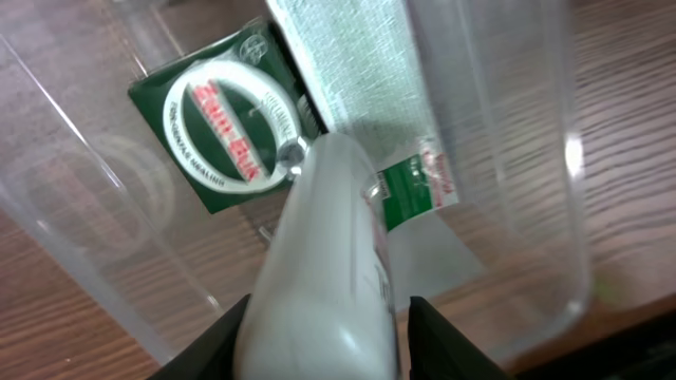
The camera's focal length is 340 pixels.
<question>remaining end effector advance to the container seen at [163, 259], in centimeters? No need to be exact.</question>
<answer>Around 9 cm</answer>
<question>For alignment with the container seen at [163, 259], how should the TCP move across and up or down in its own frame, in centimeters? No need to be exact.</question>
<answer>Left by 10 cm and down by 5 cm</answer>
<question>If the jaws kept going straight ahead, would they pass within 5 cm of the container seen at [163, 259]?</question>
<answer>No</answer>
